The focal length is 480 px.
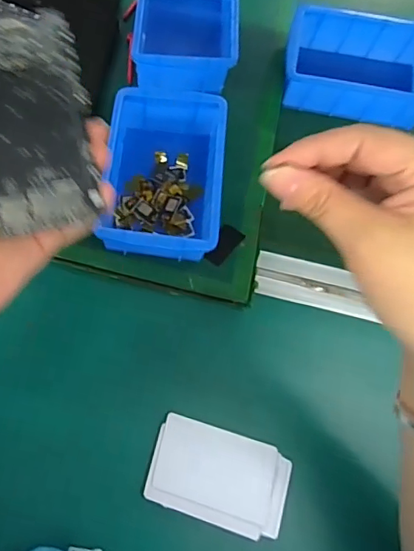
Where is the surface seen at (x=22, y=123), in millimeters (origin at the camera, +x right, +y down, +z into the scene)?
(-115, -94, 266)

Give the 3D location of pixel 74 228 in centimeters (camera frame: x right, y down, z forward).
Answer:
(-8.4, -3.1, 27.7)

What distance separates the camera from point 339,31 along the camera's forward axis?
1.694 ft

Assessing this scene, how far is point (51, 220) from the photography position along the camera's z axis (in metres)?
0.26

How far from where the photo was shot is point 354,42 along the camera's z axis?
20.79 inches

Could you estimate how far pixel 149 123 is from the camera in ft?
1.45

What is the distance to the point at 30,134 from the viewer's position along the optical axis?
0.27 metres

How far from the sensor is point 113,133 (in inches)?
15.41

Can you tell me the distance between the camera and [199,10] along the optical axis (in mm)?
515

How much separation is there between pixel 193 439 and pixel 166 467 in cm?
3.0

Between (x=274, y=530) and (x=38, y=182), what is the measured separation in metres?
0.30

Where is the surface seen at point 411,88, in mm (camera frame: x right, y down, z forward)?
(205, -206, 543)

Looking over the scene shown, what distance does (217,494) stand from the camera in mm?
390

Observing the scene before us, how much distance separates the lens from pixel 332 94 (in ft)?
1.60
